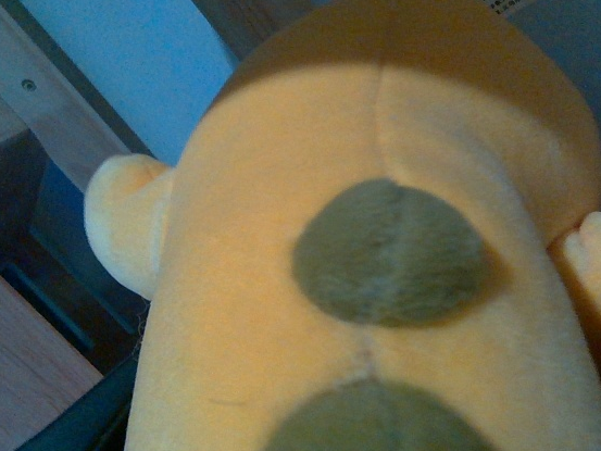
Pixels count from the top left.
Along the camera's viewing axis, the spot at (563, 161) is 0.095 metres out.
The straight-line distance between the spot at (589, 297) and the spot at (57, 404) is 0.153 metres.
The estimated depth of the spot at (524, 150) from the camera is 0.088 metres.
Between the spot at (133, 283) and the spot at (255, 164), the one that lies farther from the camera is the spot at (133, 283).
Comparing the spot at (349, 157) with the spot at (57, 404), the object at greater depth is the spot at (57, 404).
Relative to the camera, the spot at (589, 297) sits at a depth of 0.086 metres.
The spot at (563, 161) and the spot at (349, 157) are 0.057 metres apart.
